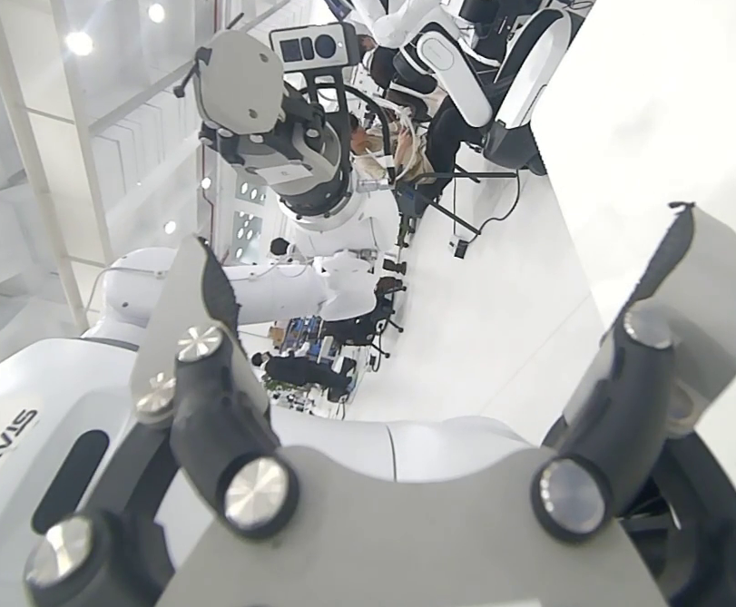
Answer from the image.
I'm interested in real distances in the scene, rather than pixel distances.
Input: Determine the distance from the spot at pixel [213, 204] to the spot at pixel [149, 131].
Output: The distance is about 133 cm.
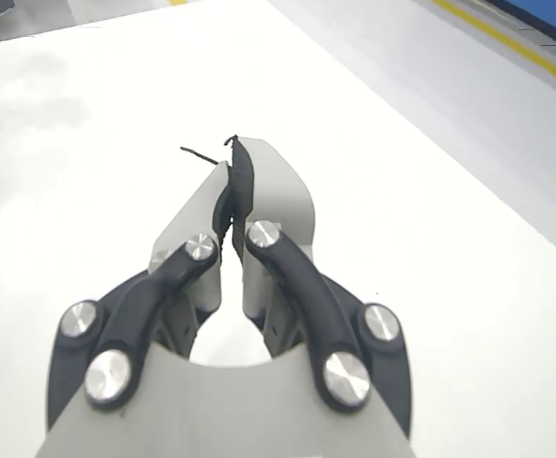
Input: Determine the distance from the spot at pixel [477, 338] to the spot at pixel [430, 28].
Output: The distance is about 197 cm.
